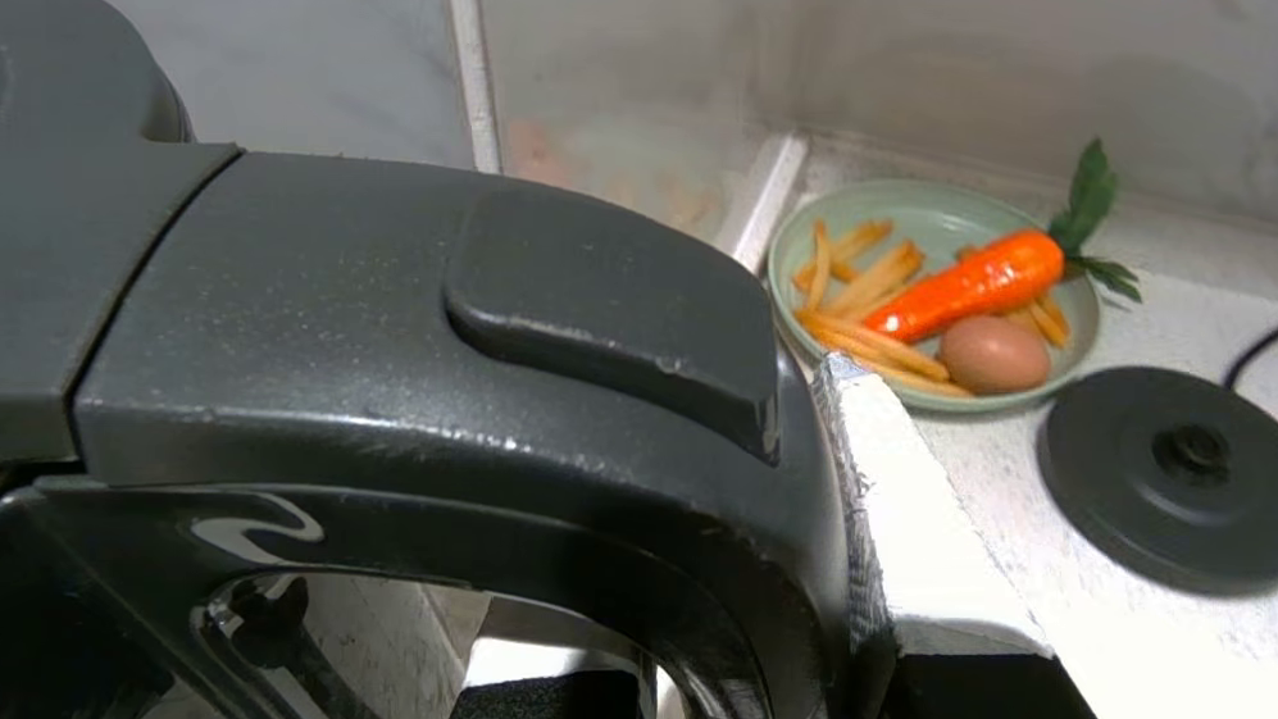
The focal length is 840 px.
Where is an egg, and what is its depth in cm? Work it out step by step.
Pixel: (995, 356)
Edges: (940, 355), (1047, 355)
Apparent size = 1047 - 940 = 107 px
True size ≈ 5.6 cm
Distance from the camera = focal length · true size / apparent size = 840 · 5.6 / 107 = 44.0 cm
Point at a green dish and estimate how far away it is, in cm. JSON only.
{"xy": [944, 215], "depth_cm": 55.8}
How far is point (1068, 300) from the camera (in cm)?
50.7
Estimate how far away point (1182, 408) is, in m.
0.45
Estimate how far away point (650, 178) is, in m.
0.30
